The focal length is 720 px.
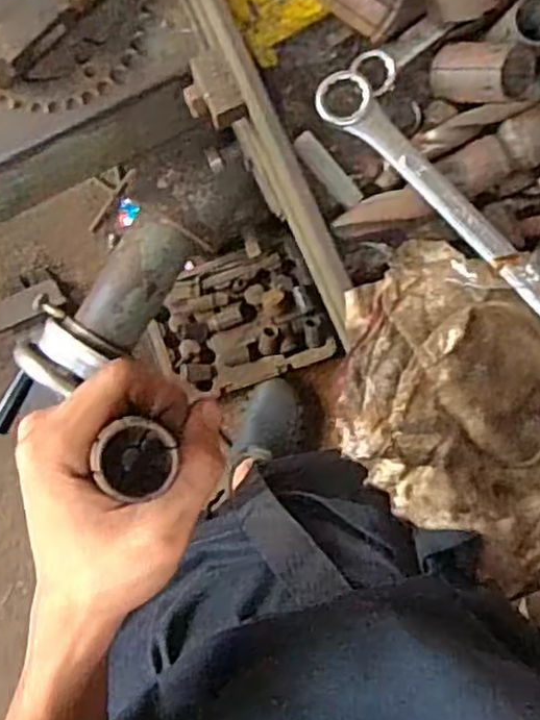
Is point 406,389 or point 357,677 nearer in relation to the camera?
point 357,677

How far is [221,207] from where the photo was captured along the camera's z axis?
0.72 m

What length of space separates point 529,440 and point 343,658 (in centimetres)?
18.9

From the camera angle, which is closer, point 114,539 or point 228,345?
point 114,539

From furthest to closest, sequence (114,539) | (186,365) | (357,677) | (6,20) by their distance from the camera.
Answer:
(186,365) > (6,20) > (357,677) > (114,539)

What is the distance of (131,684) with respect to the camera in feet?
1.38

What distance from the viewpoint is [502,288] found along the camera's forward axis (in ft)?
1.45

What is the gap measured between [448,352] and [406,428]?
0.170ft

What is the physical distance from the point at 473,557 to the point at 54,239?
1.16 metres

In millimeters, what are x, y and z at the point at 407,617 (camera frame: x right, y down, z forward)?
(68, 128, 354)

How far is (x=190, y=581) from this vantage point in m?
0.47

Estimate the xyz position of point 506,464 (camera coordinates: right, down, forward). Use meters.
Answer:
(0.147, 0.067, 0.462)

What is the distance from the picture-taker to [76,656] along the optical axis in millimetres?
290

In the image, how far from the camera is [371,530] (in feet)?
1.58

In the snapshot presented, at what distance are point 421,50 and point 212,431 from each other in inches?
12.44

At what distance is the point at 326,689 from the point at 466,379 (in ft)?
0.66

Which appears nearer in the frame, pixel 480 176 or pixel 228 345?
pixel 480 176

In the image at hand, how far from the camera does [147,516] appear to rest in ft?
0.88

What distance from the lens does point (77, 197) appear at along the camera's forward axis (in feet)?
4.54

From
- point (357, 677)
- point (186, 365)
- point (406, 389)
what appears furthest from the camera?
point (186, 365)

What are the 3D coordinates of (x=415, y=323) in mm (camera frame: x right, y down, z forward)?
(87, -21, 450)

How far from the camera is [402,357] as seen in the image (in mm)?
449

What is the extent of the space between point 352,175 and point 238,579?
0.27m
